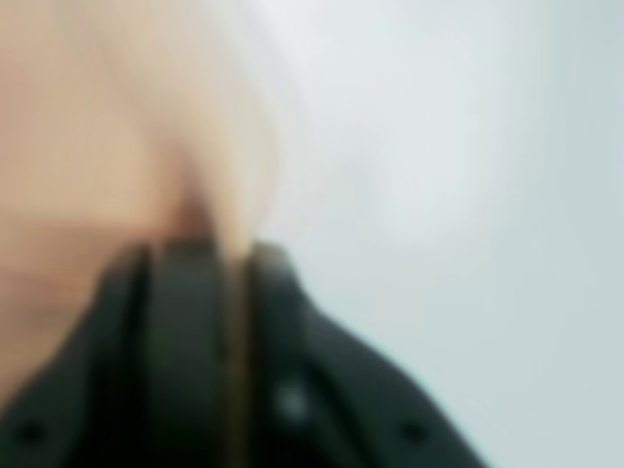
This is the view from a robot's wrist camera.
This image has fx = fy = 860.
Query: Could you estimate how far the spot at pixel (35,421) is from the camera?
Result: 82 millimeters
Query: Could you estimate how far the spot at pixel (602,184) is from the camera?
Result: 137 millimeters
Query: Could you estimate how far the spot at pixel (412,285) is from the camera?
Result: 138 millimeters
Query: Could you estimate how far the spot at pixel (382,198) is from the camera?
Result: 141 millimeters
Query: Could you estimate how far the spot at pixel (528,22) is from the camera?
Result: 144 millimeters
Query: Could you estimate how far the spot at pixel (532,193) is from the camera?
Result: 138 millimeters
